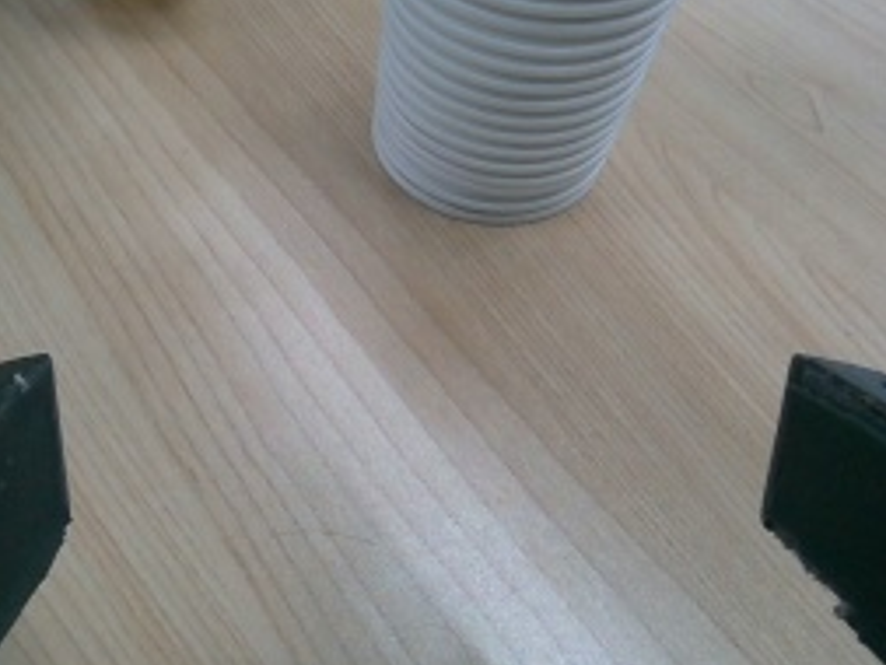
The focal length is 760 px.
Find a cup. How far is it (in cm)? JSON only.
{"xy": [530, 1], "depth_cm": 16.0}
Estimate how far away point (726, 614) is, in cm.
16.7
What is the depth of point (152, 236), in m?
0.216
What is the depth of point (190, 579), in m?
0.168
